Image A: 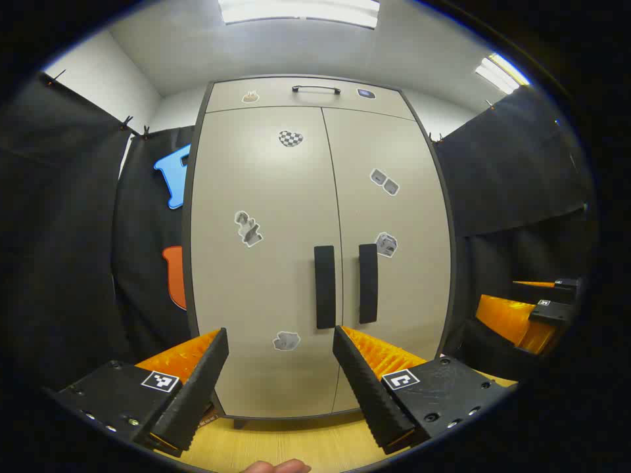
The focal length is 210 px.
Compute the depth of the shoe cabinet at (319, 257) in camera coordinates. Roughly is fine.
Roughly 29 centimeters

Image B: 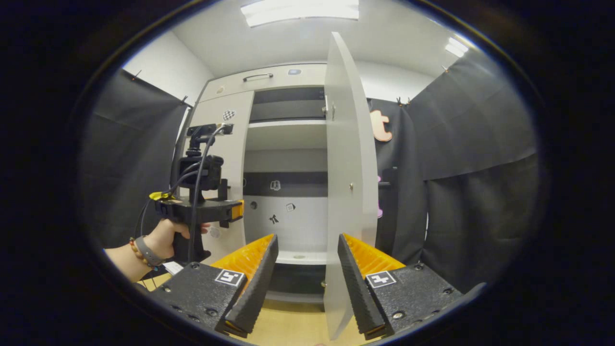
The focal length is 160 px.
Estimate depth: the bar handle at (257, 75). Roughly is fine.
Roughly 42 centimeters

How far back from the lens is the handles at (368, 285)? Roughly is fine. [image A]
Roughly 30 centimeters

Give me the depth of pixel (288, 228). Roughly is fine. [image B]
Roughly 65 centimeters

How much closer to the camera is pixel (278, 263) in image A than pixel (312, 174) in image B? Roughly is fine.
37 centimeters

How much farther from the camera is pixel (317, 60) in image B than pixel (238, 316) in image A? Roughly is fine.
14 centimeters

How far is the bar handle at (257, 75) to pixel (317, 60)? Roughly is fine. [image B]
Roughly 24 centimeters

